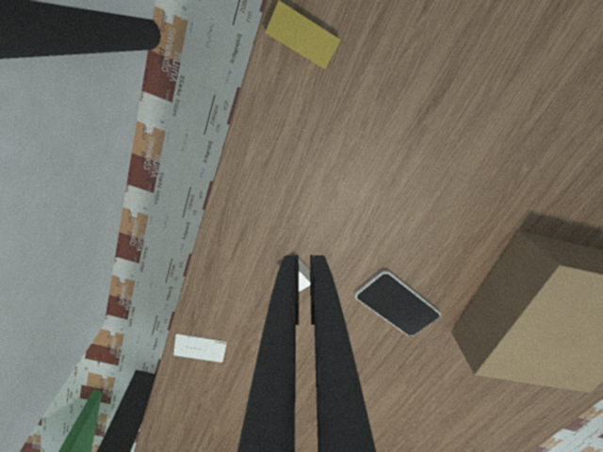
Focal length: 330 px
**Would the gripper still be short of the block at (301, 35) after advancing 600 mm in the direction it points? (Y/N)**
N.

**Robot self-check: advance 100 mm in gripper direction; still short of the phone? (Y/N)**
Y.

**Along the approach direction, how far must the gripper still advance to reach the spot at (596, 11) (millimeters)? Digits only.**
324

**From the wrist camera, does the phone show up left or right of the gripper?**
right

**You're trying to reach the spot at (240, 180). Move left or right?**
left

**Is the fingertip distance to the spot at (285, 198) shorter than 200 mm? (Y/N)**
N.

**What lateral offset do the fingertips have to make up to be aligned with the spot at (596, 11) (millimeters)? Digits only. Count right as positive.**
309

